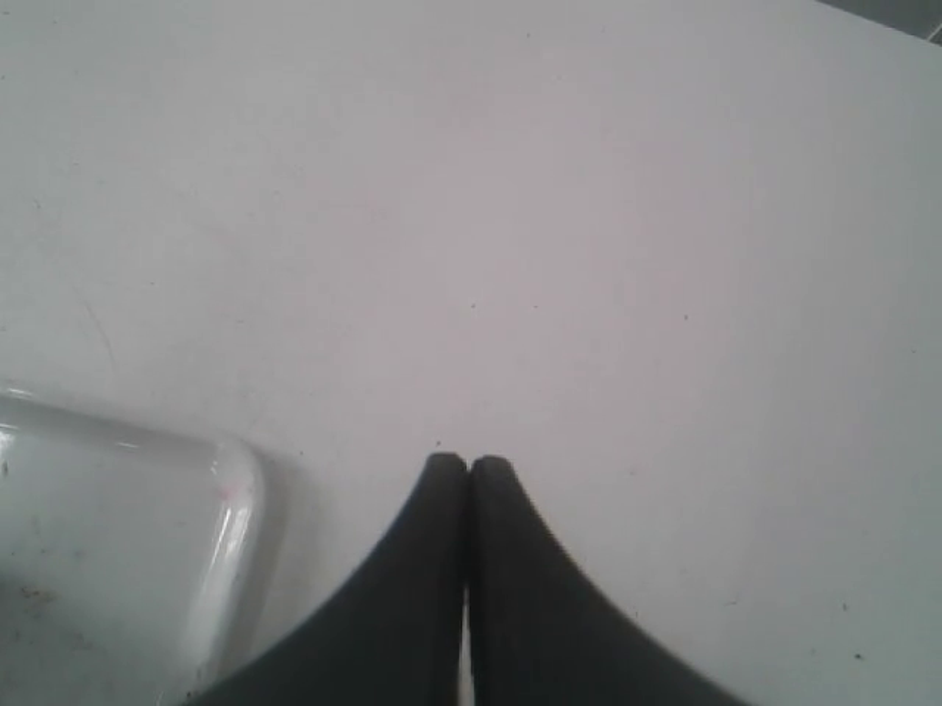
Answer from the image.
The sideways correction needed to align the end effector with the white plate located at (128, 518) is 5.4 inches left.
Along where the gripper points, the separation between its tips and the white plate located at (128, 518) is 6.0 inches.
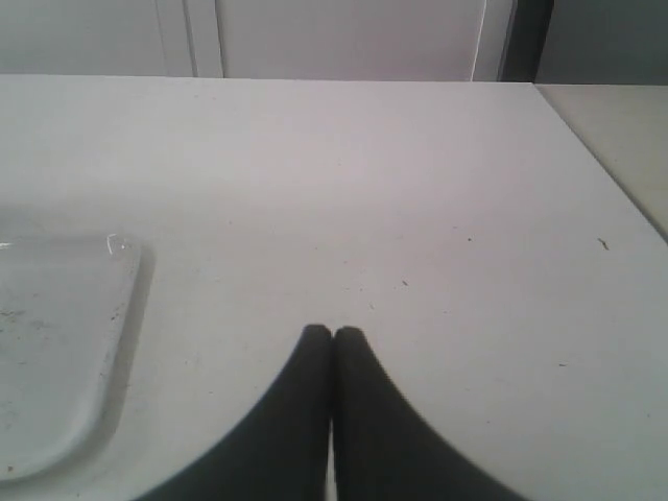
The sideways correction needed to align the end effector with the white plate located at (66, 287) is 7.2 inches left.
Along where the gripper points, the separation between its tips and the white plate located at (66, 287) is 9.0 inches.
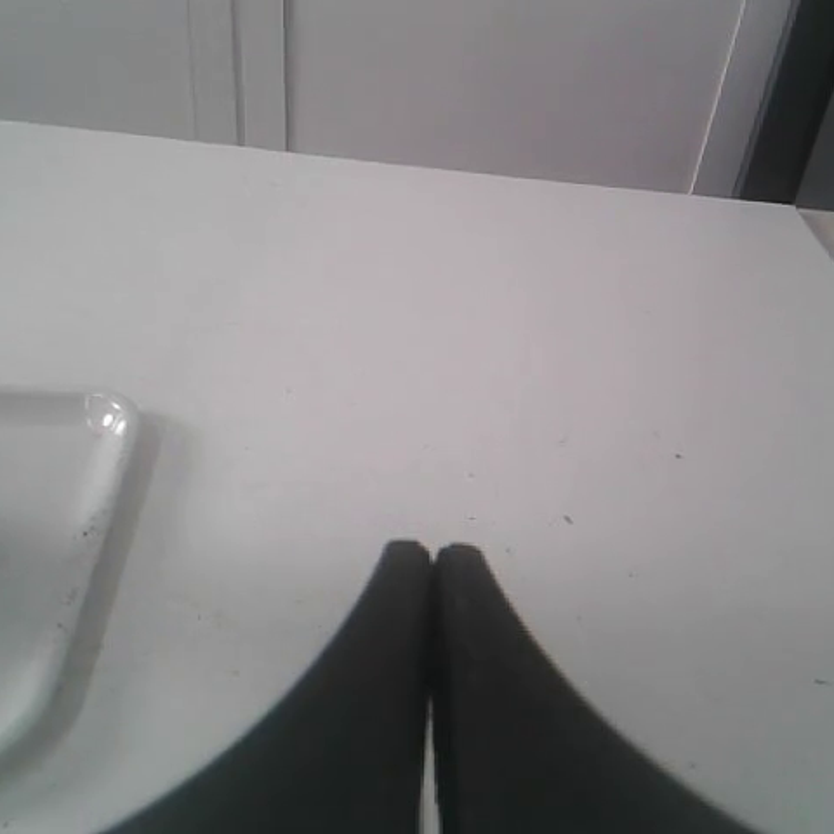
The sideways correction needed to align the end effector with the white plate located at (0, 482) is 7.0 inches left.
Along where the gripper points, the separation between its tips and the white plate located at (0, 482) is 9.0 inches.
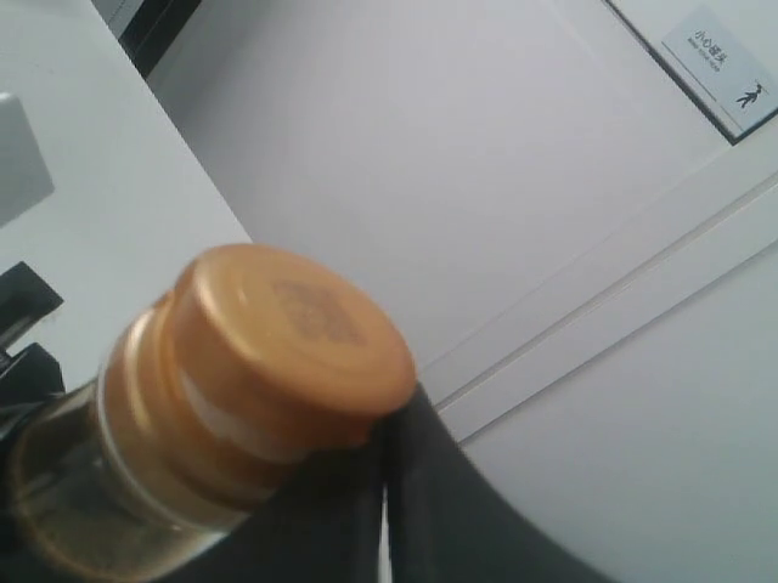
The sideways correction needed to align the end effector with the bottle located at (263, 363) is 0.7 inches left.
